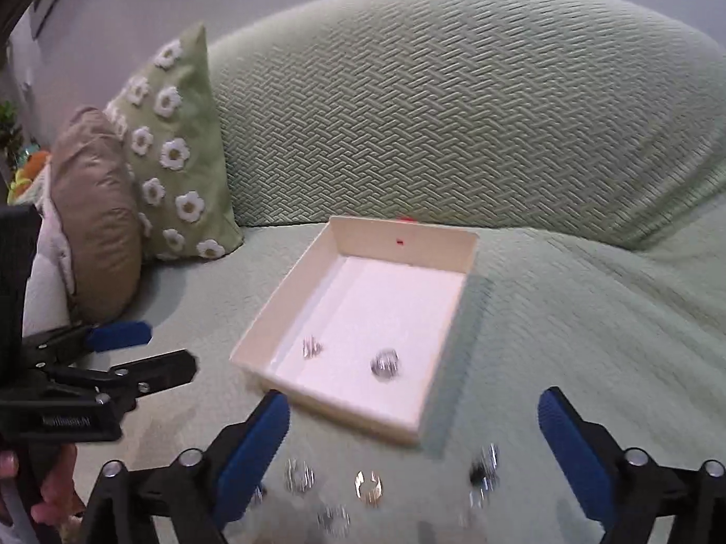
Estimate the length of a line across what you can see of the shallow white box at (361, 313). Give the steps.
Real size ≈ 17.2 cm
Endpoints: (277, 288), (446, 340)
Size in the image = √((446 − 277)² + (340 − 288)²) = 177 px
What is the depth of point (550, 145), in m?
0.32
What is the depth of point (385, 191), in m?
0.41
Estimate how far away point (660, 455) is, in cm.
17.2
